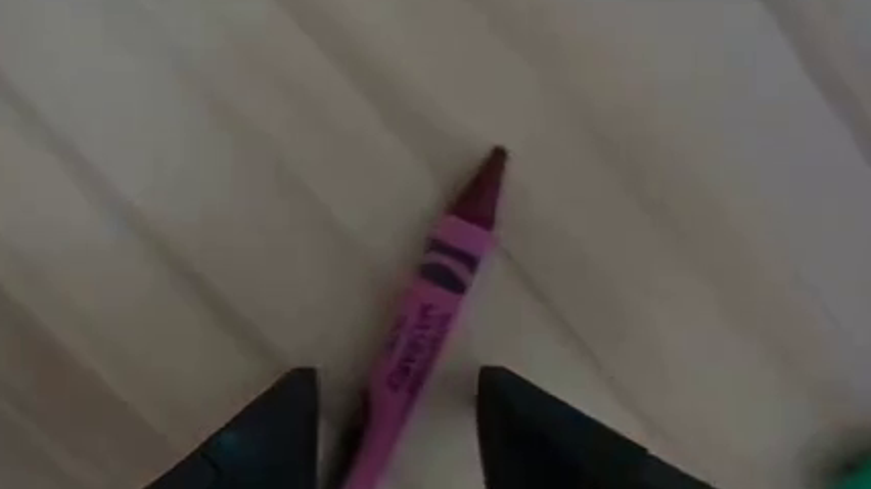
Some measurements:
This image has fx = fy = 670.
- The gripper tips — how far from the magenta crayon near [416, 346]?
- 1.0 cm
